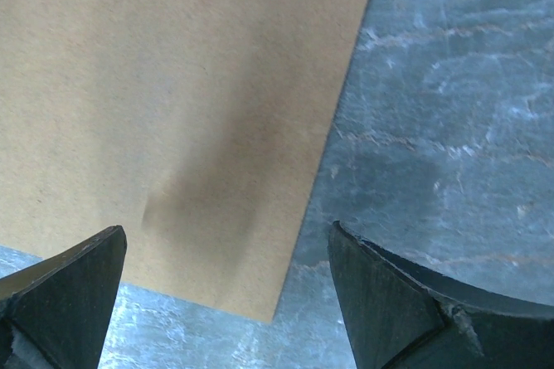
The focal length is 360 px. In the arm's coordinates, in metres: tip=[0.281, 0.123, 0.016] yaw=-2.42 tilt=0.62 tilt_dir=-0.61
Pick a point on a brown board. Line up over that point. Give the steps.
Brown board: pixel (90, 110)
Going straight down, the gripper lands at: (229, 224)
Offset right in the image ≈ -0.060 m
Offset up in the image ≈ 0.048 m
Image right, in the arm's axes = (cos(yaw), sin(yaw)) = (cos(-2.42), sin(-2.42)) = (-0.751, -0.661)
Image up, in the arm's axes = (-sin(yaw), cos(yaw)) = (0.661, -0.751)
Move = offset right · image right + offset up · image up = -0.060 · (-0.751, -0.661) + 0.048 · (0.661, -0.751) = (0.077, 0.004) m
Target = tip + move = (0.281, 0.123) + (0.077, 0.004) = (0.358, 0.127) m
Length of the move = √(0.077² + 0.004²) = 0.077 m
Lined up before the move (within 0.02 m)? 0.077 ≥ 0.02, so no
